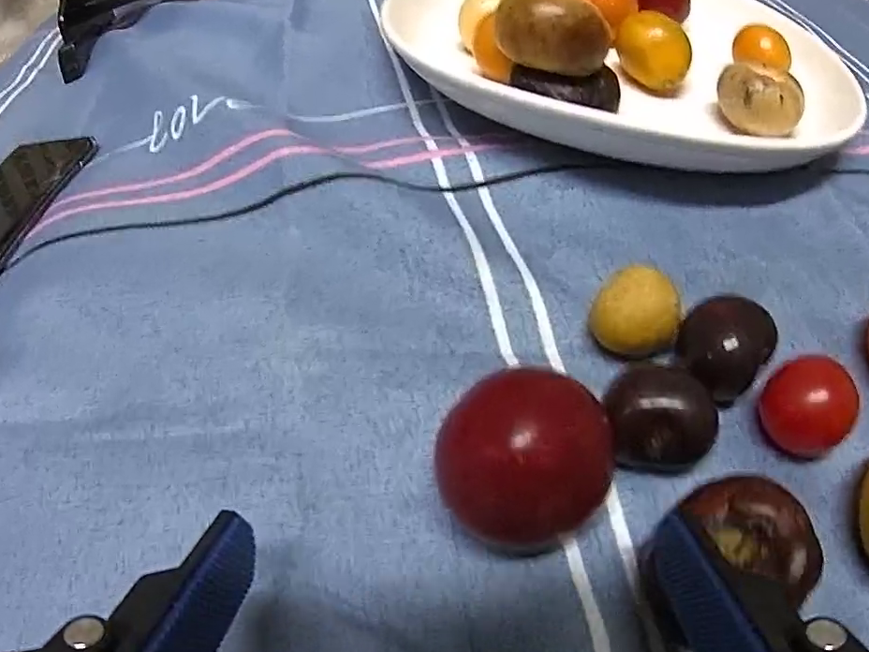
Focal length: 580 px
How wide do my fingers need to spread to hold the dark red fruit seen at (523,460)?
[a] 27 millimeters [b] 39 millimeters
[b]
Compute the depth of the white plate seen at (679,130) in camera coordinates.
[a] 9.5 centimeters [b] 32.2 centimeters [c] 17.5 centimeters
[c]
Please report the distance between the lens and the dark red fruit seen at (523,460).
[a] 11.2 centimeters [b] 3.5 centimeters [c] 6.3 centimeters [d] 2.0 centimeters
[a]
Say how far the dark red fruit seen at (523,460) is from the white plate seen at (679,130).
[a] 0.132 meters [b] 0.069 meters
[a]
